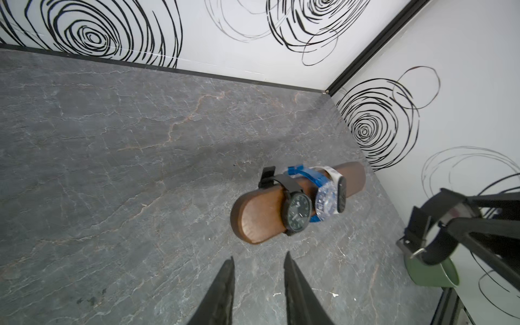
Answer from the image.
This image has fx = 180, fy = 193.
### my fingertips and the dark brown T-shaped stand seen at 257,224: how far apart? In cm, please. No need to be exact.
About 8 cm

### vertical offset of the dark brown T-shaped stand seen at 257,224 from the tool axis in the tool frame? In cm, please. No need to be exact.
4 cm down

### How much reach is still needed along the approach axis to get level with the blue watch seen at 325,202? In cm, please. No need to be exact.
About 10 cm

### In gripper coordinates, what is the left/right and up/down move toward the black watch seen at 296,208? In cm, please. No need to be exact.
4 cm to the right, then 4 cm down

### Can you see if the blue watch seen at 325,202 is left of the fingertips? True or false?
False

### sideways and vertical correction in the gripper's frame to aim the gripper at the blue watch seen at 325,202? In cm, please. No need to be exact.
8 cm to the right, then 4 cm down

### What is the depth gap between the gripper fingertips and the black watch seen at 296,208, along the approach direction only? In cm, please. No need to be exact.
About 9 cm

